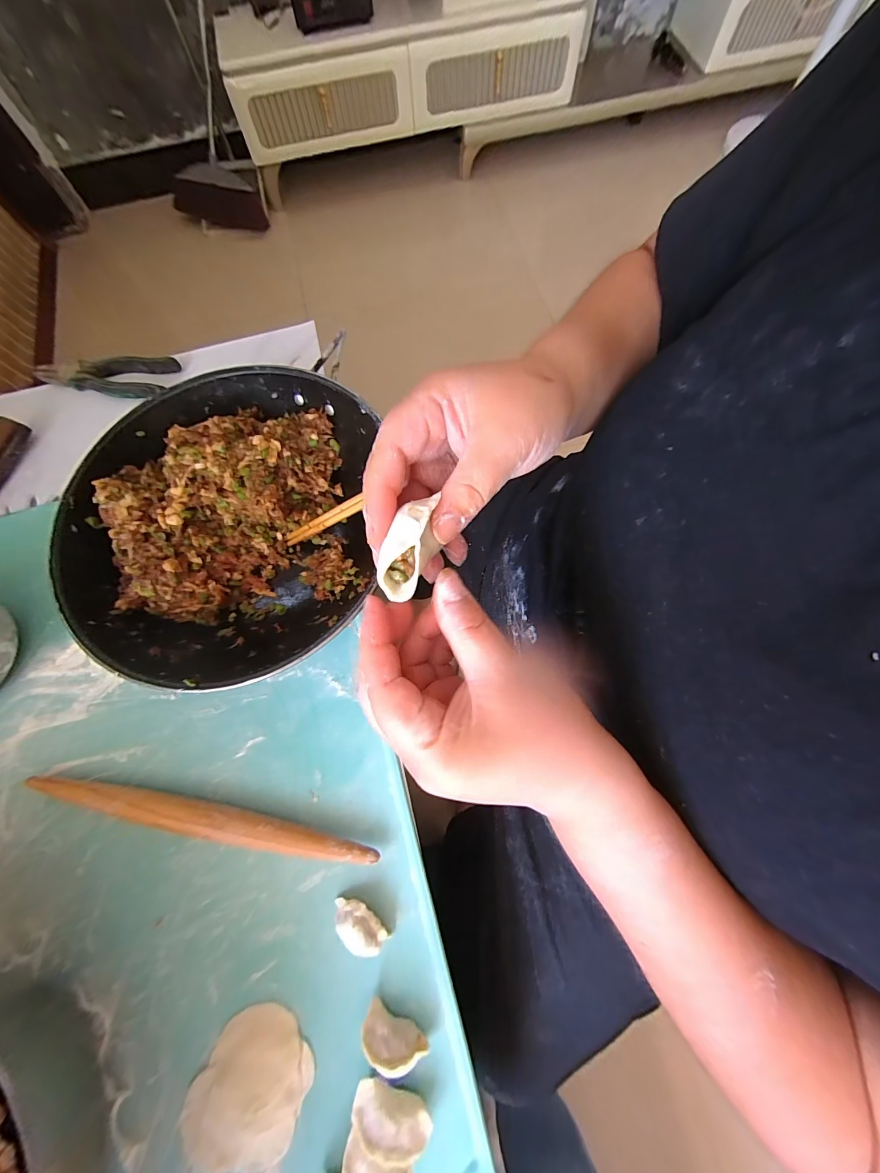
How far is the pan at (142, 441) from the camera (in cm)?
37.1
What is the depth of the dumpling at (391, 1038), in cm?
27.6
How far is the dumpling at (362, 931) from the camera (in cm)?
30.0
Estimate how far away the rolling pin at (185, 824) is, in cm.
32.7
